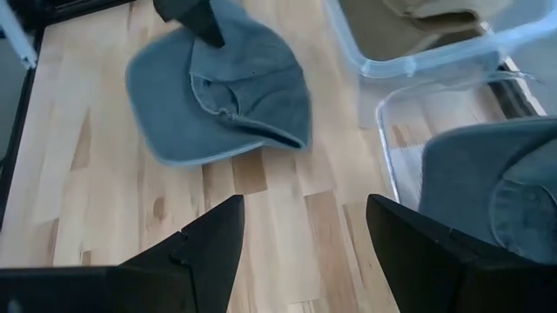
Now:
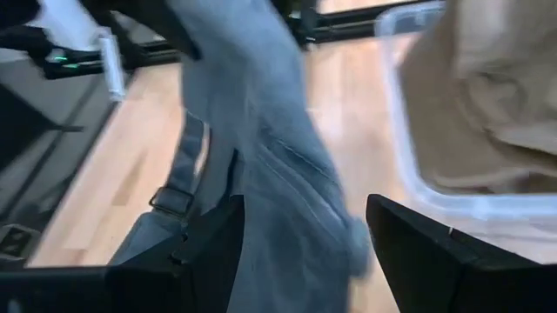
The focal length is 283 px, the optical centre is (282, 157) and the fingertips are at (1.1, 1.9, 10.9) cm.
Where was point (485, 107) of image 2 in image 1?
out of view
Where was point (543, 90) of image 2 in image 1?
out of view
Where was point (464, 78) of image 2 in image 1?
out of view
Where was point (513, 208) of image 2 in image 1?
[432, 59]
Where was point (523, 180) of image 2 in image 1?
[437, 44]
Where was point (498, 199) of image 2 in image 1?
[420, 55]
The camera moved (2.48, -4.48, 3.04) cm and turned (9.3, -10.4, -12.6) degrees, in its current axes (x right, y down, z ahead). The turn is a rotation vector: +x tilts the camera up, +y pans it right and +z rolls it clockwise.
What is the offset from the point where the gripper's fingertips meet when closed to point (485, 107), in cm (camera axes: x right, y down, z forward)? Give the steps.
In image 1: out of view, so can't triangulate
Estimated depth ~ 28.2 cm
Right of the camera ~ 20.4 cm
Down from the camera ~ -5.0 cm
Offset = (right, down, depth) - fingertips = (20.4, -5.0, 28.2) - (1.1, 1.9, 10.9) = (19.3, -6.9, 17.3) cm
Between the fingers? no
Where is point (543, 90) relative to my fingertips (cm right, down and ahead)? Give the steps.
In image 1: out of view, so can't triangulate
Estimated depth ~ 24.1 cm
Right of the camera ~ 22.5 cm
Down from the camera ~ -5.7 cm
Offset = (right, down, depth) - fingertips = (22.5, -5.7, 24.1) - (1.1, 1.9, 10.9) = (21.4, -7.6, 13.2) cm
Between the fingers? no
